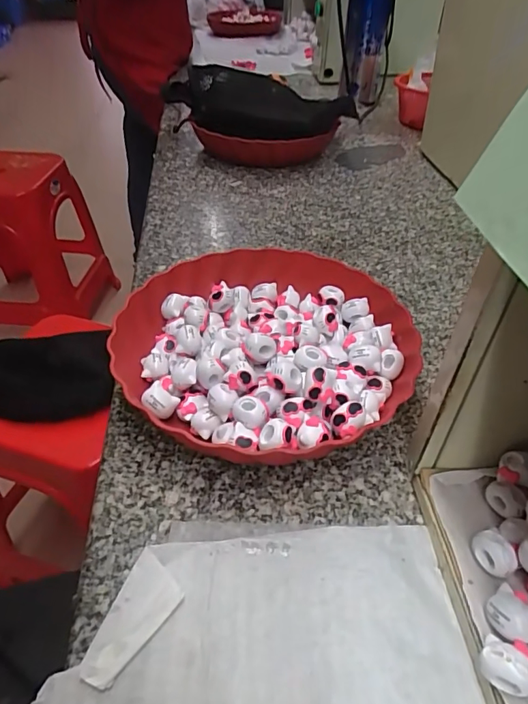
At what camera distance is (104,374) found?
0.721 meters

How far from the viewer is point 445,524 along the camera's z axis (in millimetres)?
301

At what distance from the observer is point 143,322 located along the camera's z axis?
44.3cm

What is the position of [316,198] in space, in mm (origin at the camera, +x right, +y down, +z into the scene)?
(76, -221, 694)

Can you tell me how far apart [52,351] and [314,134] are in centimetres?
53.8

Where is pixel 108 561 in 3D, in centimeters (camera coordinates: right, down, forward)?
(-9.7, 13.1, 30.2)

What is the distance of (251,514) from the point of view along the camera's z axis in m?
0.326

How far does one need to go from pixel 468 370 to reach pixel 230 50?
5.493 feet

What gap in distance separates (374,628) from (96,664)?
15.2 cm

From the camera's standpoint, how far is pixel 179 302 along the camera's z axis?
1.494 ft

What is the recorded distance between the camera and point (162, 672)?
255mm

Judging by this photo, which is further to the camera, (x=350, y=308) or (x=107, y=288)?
(x=107, y=288)

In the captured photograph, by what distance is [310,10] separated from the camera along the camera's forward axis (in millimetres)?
1362

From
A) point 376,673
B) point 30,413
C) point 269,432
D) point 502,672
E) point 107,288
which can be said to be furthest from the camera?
point 107,288

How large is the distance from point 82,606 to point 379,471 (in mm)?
212

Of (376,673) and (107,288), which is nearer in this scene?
(376,673)

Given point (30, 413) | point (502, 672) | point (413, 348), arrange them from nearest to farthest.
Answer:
1. point (502, 672)
2. point (413, 348)
3. point (30, 413)

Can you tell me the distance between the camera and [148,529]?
1.043 ft

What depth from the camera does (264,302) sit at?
0.468 metres

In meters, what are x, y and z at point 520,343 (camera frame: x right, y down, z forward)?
(0.130, -0.004, 0.246)

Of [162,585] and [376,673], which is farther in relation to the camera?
[162,585]

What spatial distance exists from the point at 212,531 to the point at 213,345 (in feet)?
0.476

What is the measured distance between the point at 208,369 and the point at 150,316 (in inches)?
4.55
